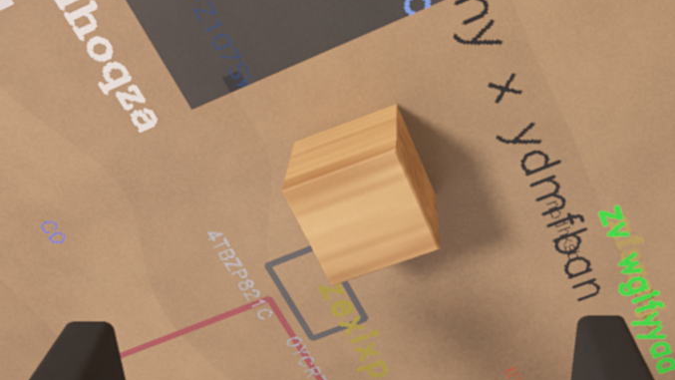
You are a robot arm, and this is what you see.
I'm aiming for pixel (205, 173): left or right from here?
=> Left
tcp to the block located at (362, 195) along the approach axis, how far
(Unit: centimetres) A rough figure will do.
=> 5 cm
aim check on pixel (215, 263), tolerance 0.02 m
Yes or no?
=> No
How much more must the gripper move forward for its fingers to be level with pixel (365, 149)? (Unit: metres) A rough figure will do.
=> 0.06 m
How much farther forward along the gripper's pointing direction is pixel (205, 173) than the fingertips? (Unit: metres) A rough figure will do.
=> 0.08 m
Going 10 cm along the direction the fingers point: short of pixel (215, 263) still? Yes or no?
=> No
